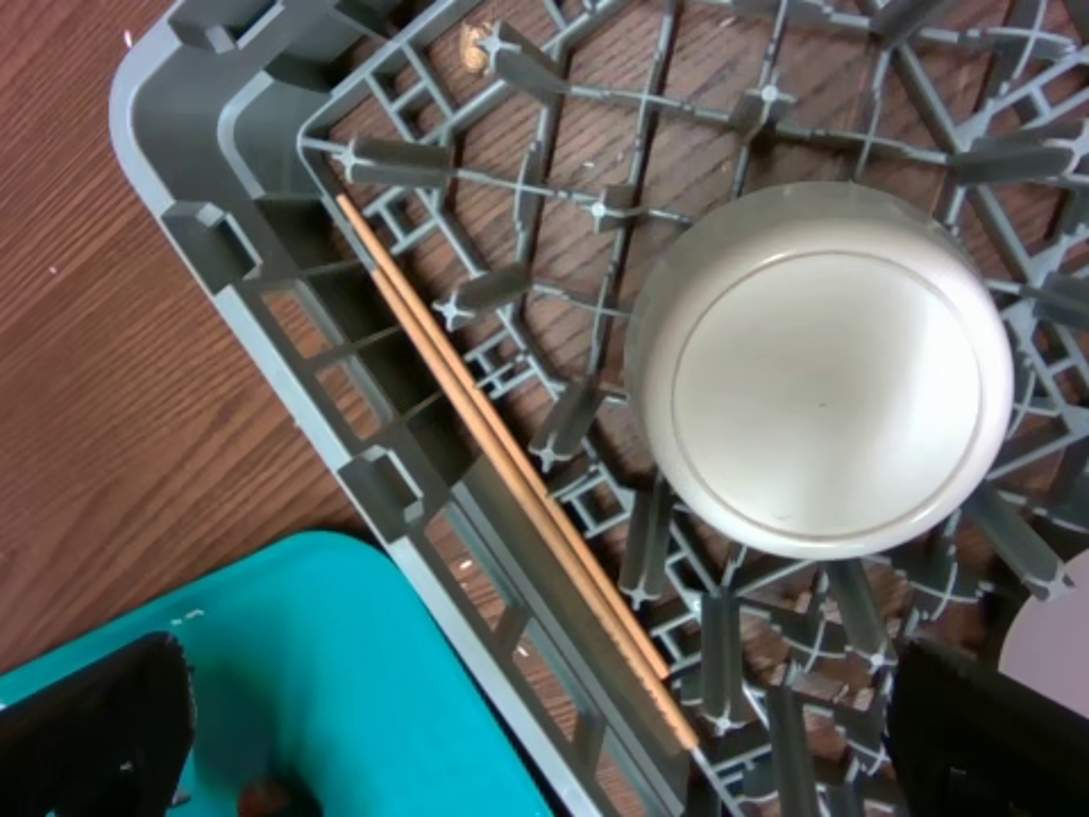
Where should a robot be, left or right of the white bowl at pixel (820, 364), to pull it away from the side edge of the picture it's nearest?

Left

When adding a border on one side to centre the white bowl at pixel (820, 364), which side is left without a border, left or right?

Left

